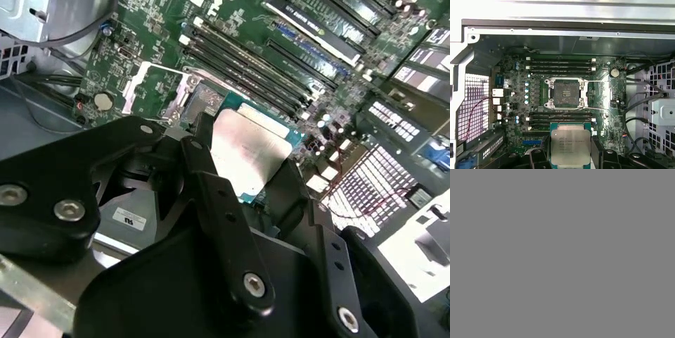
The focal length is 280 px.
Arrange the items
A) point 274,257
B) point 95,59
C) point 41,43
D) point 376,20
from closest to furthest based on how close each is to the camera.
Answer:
point 274,257, point 41,43, point 376,20, point 95,59

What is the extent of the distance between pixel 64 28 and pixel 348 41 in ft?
0.870

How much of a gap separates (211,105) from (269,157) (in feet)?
0.592

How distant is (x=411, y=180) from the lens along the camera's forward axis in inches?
9.12

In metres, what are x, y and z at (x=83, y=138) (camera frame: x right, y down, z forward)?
(-0.044, -0.009, 0.087)

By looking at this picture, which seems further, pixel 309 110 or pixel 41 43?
pixel 309 110

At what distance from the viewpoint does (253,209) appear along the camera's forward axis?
1.279 ft

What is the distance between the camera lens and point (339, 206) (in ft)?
0.997

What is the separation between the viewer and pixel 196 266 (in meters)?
0.071

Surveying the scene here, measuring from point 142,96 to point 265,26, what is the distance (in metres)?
0.152

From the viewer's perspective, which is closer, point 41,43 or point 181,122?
point 41,43

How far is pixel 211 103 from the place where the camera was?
31.5cm

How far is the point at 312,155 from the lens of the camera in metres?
0.347

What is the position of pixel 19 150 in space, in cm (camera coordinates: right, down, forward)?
(-18.7, -1.5, 25.1)

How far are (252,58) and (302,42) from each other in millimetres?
52

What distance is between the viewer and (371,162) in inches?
11.42

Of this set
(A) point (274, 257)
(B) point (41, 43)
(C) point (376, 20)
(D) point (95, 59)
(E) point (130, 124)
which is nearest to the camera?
(A) point (274, 257)

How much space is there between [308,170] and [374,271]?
10.15 inches

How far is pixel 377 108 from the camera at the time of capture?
0.291 m

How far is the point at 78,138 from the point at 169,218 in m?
0.040

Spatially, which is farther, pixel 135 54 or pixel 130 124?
pixel 135 54

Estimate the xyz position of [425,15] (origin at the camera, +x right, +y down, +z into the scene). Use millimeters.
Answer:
(195, -147, 268)

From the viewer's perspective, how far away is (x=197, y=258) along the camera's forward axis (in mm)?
73
